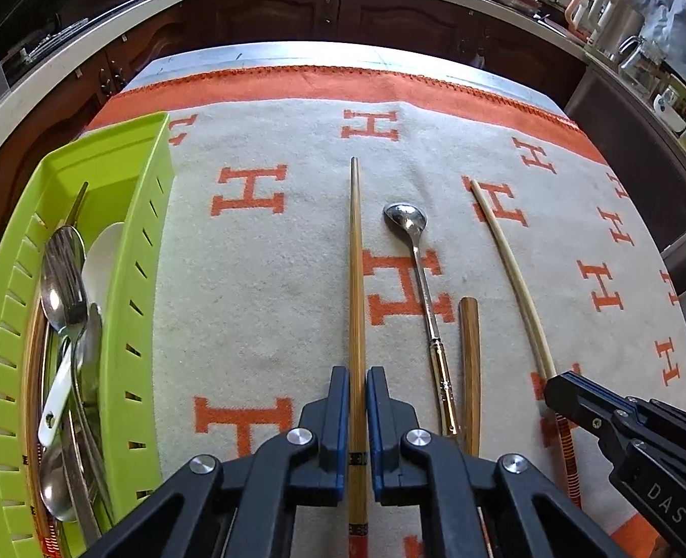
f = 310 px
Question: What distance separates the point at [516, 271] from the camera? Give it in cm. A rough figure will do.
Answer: 17 cm

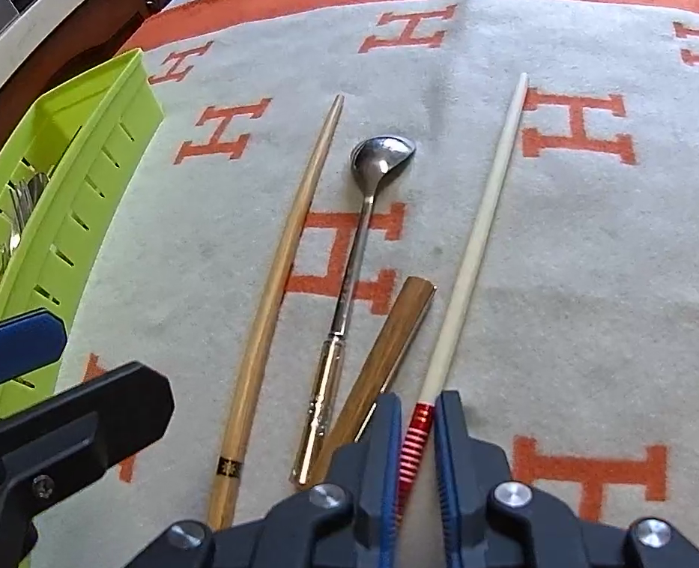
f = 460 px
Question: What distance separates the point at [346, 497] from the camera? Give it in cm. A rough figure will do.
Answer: 8 cm

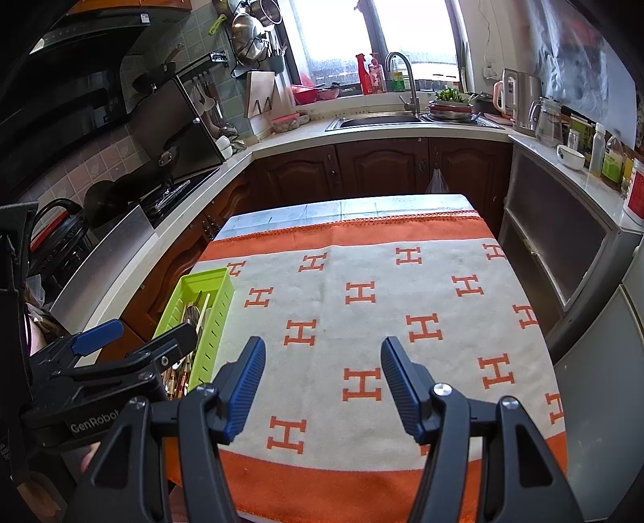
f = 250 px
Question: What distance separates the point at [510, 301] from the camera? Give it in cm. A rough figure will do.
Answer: 29 cm

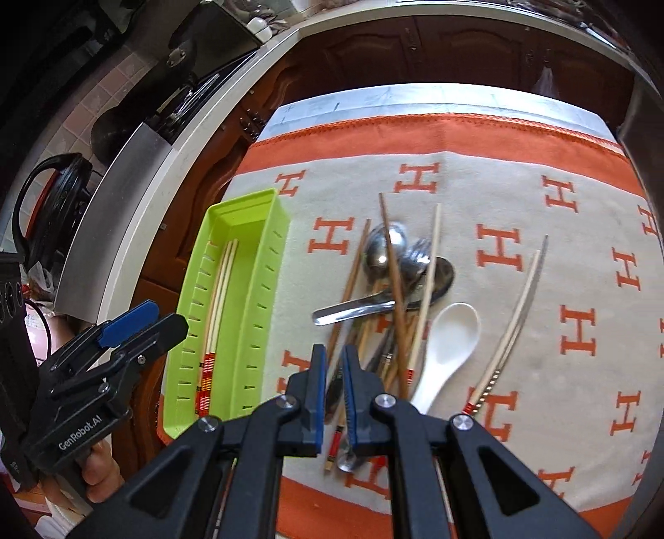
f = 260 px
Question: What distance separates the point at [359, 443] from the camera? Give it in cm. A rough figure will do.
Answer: 6 cm

